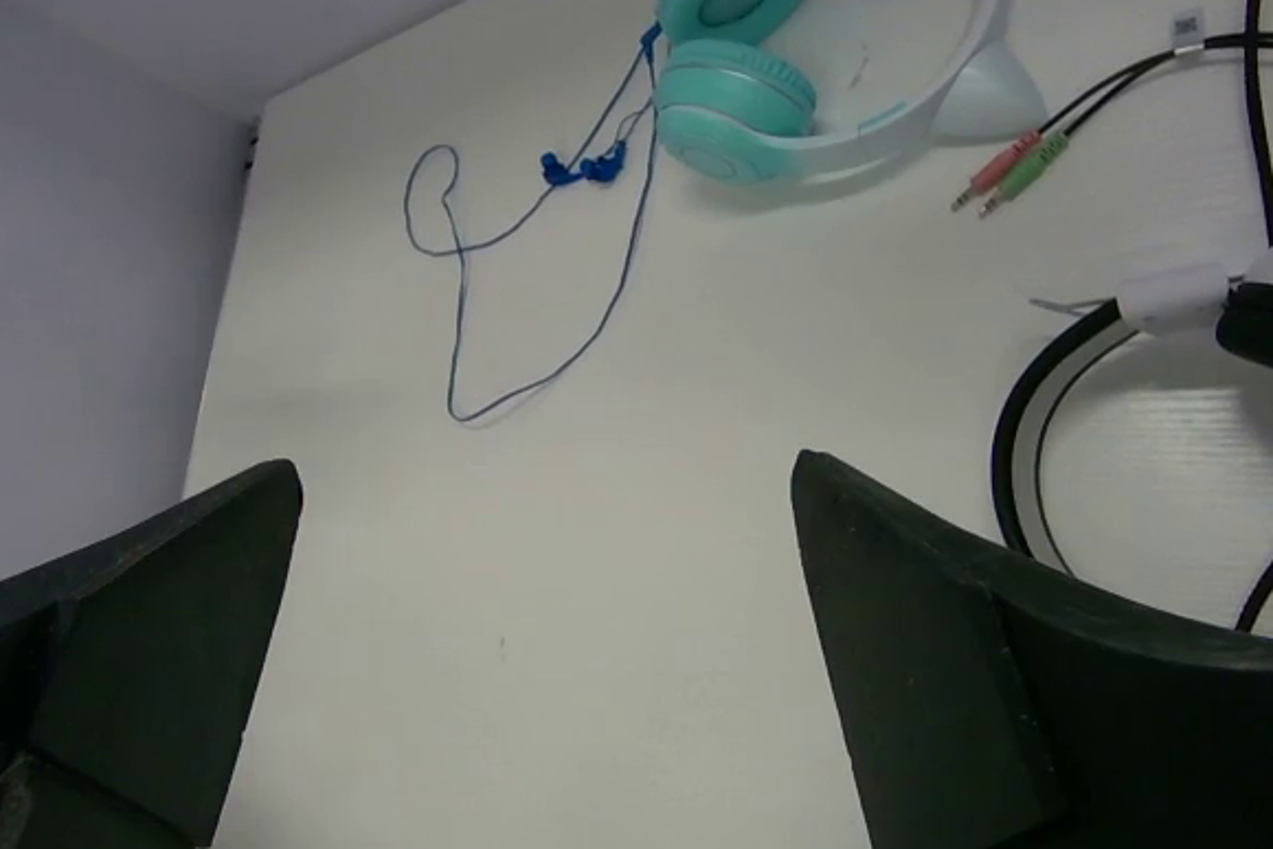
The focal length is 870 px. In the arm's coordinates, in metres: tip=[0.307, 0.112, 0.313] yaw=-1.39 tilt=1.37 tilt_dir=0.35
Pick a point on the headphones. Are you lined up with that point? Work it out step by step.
Headphones: pixel (734, 104)
Going straight down, the gripper lands at: (1015, 632)
Error right in the image: about -0.058 m
Error up in the image: about 0.250 m
Image right, in the arm's axes = (cos(yaw), sin(yaw)) = (cos(-1.39), sin(-1.39)) = (0.180, -0.984)
Image up, in the arm's axes = (-sin(yaw), cos(yaw)) = (0.984, 0.180)
Move = error right * image right + error up * image up = -0.058 * (0.180, -0.984) + 0.250 * (0.984, 0.180) = (0.236, 0.102) m
Goal = tip + move = (0.307, 0.112) + (0.236, 0.102) = (0.543, 0.214) m
Length of the move = sqrt(0.236^2 + 0.102^2) = 0.257 m
Lined up (within 0.02 m)? 0.257 >= 0.02, so no
